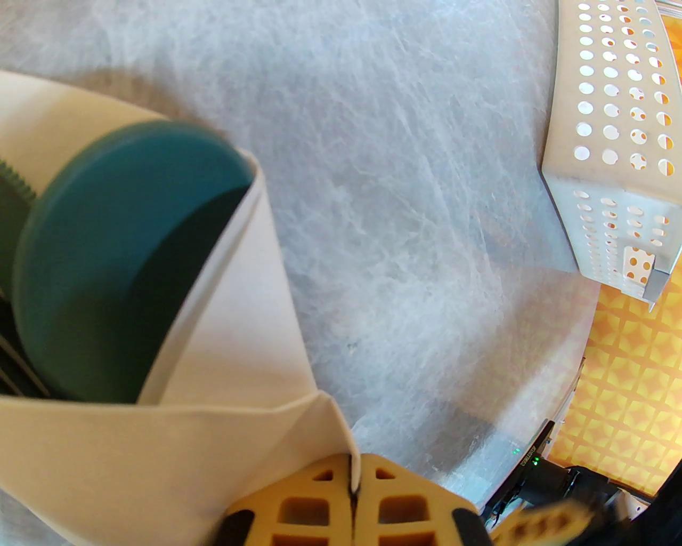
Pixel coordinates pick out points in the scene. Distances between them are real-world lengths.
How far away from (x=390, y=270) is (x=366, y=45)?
58 mm

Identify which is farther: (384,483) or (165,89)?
(384,483)

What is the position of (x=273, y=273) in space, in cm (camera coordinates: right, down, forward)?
(-1.2, -0.2, 6.3)

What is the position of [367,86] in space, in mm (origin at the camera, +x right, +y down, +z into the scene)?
(6, -46, 73)

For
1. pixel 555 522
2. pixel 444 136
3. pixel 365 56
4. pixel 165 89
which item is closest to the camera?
pixel 165 89

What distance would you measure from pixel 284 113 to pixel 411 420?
0.365 ft

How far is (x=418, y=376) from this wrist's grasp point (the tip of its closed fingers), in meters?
0.044

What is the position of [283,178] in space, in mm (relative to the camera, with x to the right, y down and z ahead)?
(-11, -20, 66)

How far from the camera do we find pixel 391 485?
0.231 ft

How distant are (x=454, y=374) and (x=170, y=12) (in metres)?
0.149

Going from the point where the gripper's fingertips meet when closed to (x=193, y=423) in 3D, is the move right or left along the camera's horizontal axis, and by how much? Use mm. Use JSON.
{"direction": "left", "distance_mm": 20}

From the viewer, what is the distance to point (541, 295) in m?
0.198

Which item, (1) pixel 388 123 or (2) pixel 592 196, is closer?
(1) pixel 388 123

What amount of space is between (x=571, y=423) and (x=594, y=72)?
0.707 meters

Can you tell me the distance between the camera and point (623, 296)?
1.559 feet

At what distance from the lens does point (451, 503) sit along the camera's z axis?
62 millimetres

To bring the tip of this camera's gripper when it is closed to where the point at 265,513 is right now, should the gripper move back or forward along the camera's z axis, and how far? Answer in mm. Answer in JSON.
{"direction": "back", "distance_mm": 33}

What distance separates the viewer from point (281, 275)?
64 millimetres

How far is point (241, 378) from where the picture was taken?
6.1 cm

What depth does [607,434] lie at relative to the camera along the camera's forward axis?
0.524 metres

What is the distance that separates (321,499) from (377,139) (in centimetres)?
8.2

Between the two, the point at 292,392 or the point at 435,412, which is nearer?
the point at 292,392

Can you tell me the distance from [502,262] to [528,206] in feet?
0.117

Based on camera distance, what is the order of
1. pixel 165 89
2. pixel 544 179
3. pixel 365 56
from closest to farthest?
pixel 165 89 < pixel 365 56 < pixel 544 179

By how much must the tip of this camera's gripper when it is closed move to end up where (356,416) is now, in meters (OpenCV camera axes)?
(0.010, -0.007, 0.010)

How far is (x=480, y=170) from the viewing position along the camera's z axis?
0.371ft

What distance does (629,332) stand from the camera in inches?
18.78
